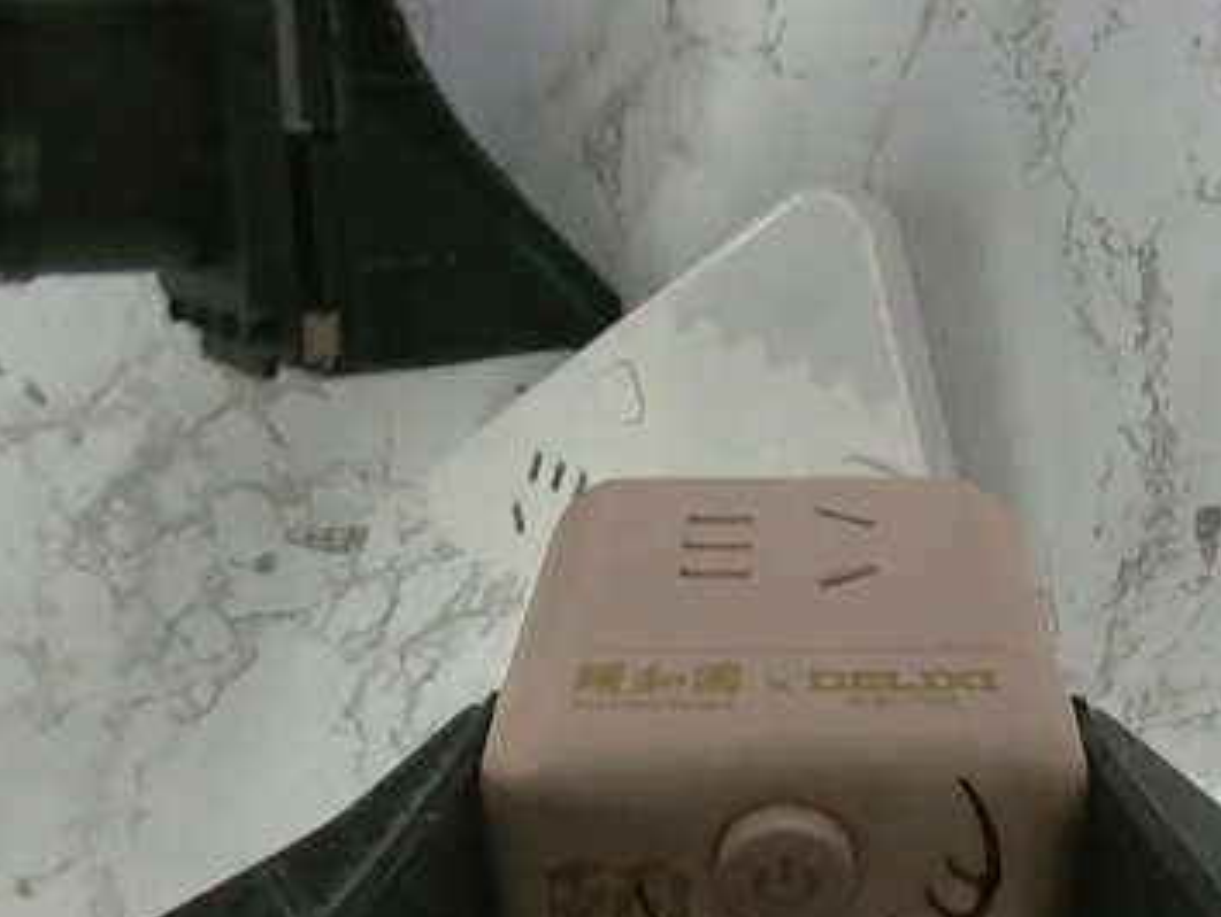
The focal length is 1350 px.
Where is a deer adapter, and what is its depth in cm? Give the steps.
Pixel: (788, 780)
Opposite edges: (484, 817), (1081, 817)
Span in pixels = 1081 - 484 = 597 px
Real span ≈ 5.3 cm
Depth = focal length × real span / span in pixels = 1350 × 5.3 / 597 = 12.0 cm
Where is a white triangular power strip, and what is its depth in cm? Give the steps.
Pixel: (781, 360)
Opposite edges: (477, 432), (919, 323)
Span in pixels = √((919 - 477)² + (432 - 323)²) = 455 px
Real span ≈ 11.4 cm
Depth = focal length × real span / span in pixels = 1350 × 11.4 / 455 = 33.8 cm
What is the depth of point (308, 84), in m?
0.271
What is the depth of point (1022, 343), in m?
0.342
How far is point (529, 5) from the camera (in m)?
0.367
